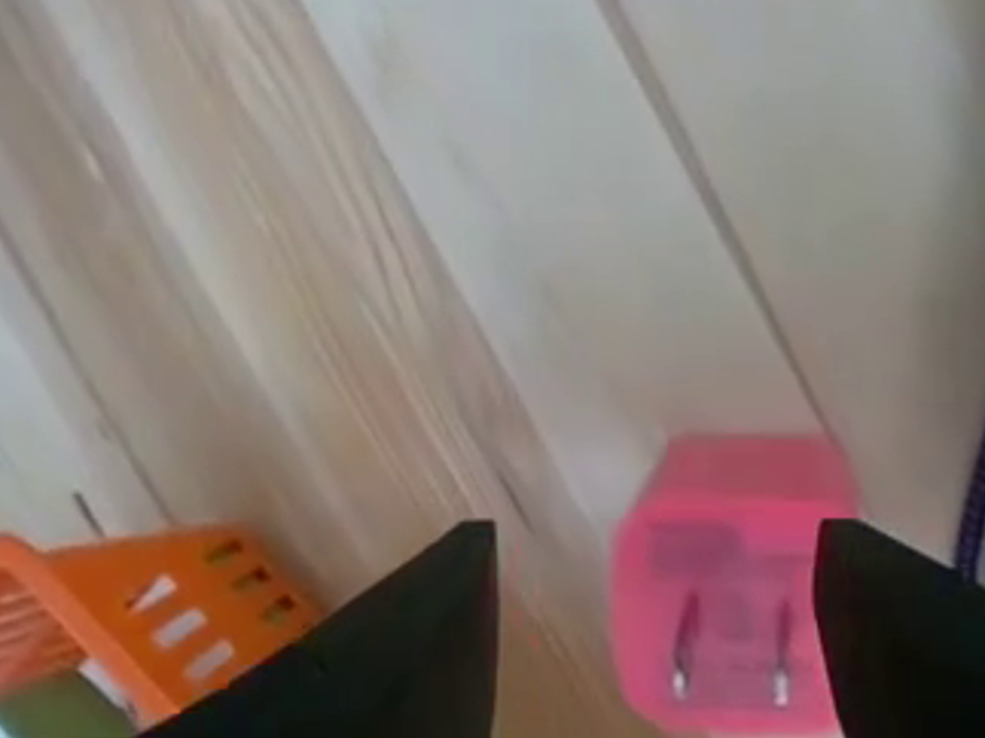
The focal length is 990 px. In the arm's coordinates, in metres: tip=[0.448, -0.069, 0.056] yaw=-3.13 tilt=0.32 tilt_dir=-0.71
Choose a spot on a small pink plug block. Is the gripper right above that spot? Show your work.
Small pink plug block: pixel (730, 596)
Spot straight below the gripper: (700, 508)
Offset right in the picture ~ 0.005 m
Offset up in the picture ~ -0.013 m
Picture right, in the arm's axes = (cos(yaw), sin(yaw)) = (cos(-3.13), sin(-3.13)) = (-1.000, -0.012)
Picture up, in the arm's axes = (-sin(yaw), cos(yaw)) = (0.012, -1.000)
Move = offset right * picture right + offset up * picture up = 0.005 * (-1.000, -0.012) + (-0.013) * (0.012, -1.000) = (-0.005, 0.013) m
Goal = tip + move = (0.448, -0.069) + (-0.005, 0.013) = (0.443, -0.056) m
Length of the move = sqrt((-0.005)**2 + 0.013**2) = 0.014 m
Lined up (within 0.02 m)? 0.014 < 0.02, so yes
